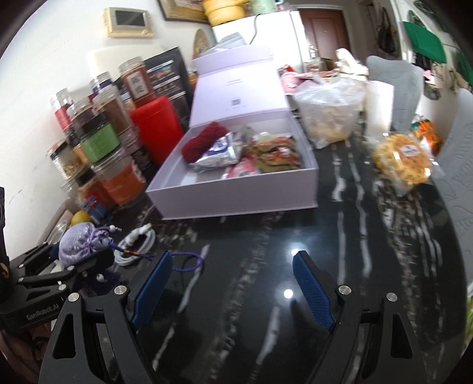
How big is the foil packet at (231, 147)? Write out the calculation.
Real span: about 8.0 cm
Opposite edges: (208, 169), (245, 135)
Span in pixels = sqrt((245 - 208)^2 + (169 - 135)^2) = 50 px
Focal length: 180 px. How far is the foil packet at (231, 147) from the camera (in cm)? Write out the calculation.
Depth = focal length * real span / span in pixels = 180 * 8.0 / 50 = 28.8 cm
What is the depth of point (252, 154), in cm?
29.5
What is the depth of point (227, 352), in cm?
12.2
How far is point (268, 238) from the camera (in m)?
0.20
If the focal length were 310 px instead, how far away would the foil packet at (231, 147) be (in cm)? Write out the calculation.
Depth = focal length * real span / span in pixels = 310 * 8.0 / 50 = 49.6 cm
